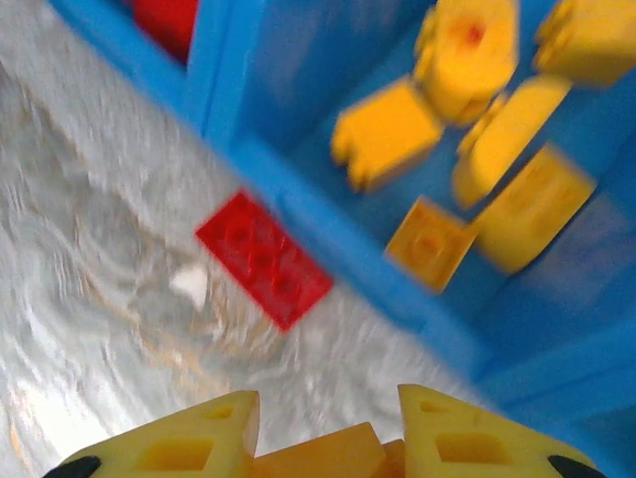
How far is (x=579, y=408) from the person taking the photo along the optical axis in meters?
0.13

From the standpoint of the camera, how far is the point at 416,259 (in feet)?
0.64

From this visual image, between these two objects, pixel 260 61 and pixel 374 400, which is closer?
pixel 260 61

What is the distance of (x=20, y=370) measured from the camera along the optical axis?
211mm

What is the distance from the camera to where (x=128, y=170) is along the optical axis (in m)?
0.23

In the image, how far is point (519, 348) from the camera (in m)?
0.14

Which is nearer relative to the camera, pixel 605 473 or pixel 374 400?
pixel 605 473

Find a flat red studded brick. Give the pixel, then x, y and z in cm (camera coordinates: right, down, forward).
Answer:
(264, 260), at (-2.5, 1.0, 20.1)

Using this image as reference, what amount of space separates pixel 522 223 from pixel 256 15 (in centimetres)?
14.8

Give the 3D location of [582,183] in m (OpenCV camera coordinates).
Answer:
(0.126, -0.027, 0.204)

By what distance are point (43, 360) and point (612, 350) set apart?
0.785ft

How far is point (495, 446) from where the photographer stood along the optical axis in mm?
67

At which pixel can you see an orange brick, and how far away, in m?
(322, 473), 0.078 m

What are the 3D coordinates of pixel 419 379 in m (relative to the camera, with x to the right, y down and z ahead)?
(0.050, 0.069, 0.209)

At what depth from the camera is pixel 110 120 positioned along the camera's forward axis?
0.23 meters

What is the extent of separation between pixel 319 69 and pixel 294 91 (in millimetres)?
16

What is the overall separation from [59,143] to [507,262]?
0.24 metres

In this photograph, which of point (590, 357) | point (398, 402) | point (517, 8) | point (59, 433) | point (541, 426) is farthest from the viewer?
point (517, 8)

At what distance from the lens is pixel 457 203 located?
0.22 metres
